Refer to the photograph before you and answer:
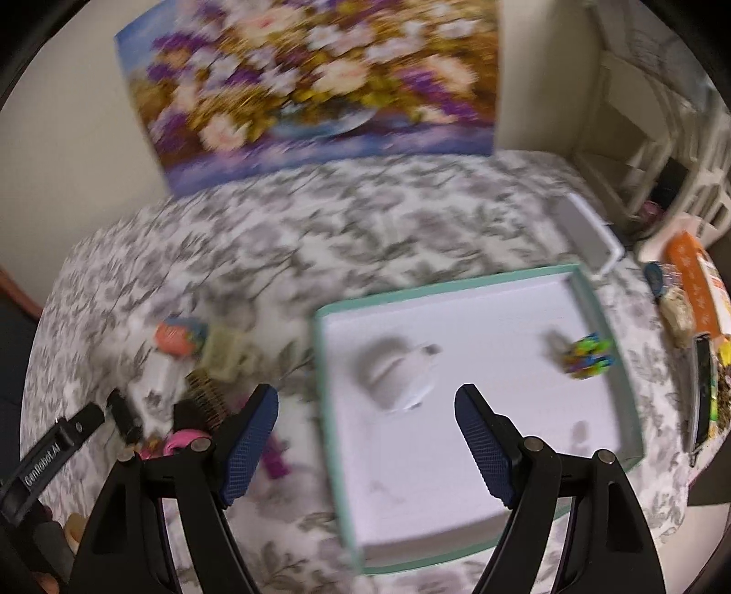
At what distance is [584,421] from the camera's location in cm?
19.5

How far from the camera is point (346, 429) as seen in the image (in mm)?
221

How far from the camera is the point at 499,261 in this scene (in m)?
0.288

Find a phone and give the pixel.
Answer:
(701,393)

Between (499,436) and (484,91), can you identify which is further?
(484,91)

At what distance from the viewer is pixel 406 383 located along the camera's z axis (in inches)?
7.56

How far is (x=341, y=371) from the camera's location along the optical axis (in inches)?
9.66

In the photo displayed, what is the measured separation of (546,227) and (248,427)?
1.292 ft

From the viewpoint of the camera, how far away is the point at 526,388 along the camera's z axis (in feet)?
0.720

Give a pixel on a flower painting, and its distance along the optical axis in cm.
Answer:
[311, 92], 30.5 cm

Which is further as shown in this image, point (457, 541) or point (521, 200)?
point (521, 200)

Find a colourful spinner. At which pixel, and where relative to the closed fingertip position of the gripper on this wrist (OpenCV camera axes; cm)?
[587, 357], offset (19.8, 0.2, 6.0)

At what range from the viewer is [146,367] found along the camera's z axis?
9.35 inches

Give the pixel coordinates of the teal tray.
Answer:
(320, 366)

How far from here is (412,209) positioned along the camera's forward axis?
0.333 metres

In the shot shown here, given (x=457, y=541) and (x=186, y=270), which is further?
(x=186, y=270)

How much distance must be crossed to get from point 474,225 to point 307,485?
0.332 meters

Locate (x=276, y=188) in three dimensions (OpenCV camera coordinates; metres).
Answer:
(-0.133, -0.190, 0.382)

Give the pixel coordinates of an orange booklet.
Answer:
[695, 288]

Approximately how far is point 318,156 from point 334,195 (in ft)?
0.330

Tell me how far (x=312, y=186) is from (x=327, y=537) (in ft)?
1.380

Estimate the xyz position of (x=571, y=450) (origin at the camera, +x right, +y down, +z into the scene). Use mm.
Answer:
(193, 127, 185)

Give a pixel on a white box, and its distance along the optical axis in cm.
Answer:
[590, 233], 25.8 cm
